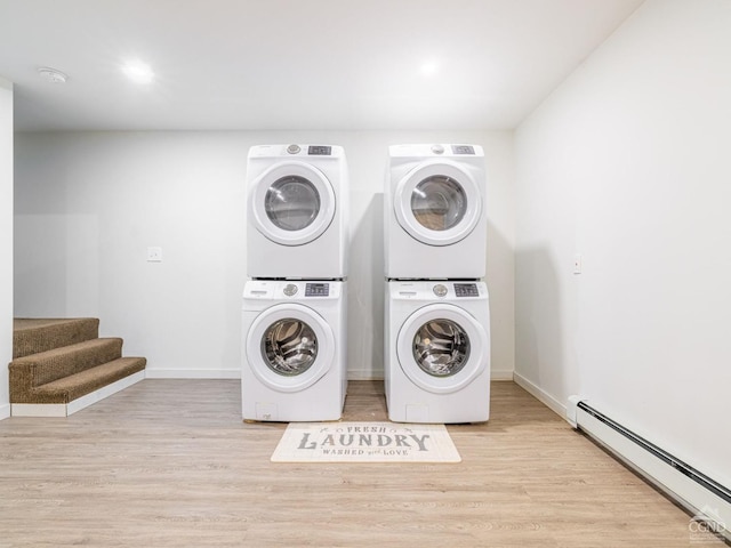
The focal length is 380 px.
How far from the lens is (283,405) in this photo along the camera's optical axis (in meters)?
2.34

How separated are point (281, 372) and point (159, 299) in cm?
172

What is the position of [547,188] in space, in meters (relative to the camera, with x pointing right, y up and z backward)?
(1.32, 0.62, -2.74)

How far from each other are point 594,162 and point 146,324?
3669 millimetres

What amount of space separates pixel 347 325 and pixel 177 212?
1.84 meters

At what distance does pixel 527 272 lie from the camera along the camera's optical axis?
122 inches

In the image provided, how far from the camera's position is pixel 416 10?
181 centimetres

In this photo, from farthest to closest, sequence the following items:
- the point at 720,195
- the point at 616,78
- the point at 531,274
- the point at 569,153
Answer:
the point at 531,274 → the point at 569,153 → the point at 616,78 → the point at 720,195

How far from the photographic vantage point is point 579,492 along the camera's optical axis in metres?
1.64

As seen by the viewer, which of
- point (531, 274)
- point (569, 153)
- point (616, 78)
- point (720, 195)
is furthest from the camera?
point (531, 274)

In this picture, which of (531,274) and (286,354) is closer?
(286,354)

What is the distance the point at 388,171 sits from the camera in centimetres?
242

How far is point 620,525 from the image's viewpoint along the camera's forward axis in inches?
55.9

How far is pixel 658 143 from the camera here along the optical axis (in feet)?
5.52

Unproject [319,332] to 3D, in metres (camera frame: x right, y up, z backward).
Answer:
(-0.28, -0.36, -2.32)

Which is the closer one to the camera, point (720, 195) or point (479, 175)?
point (720, 195)

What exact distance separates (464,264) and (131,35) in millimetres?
2246

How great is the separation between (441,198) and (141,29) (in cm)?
191

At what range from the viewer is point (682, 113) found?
1.55 m

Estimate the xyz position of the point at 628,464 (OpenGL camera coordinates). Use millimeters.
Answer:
(1281, -925, -1842)

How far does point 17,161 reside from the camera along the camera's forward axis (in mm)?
3408

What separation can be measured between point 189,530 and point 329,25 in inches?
91.2
